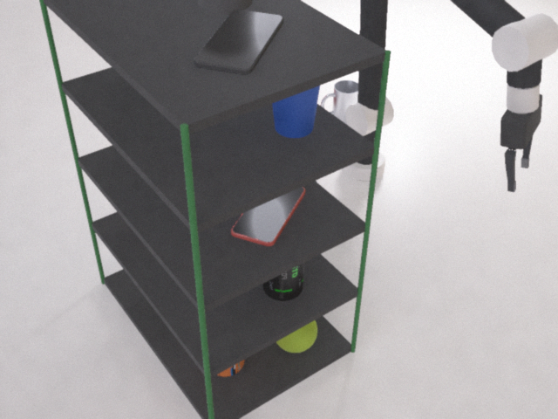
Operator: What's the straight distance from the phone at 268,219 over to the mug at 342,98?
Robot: Looks like 0.80 m.
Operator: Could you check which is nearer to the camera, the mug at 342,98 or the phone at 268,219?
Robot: That would be the phone.
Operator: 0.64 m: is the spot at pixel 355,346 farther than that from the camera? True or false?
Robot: True
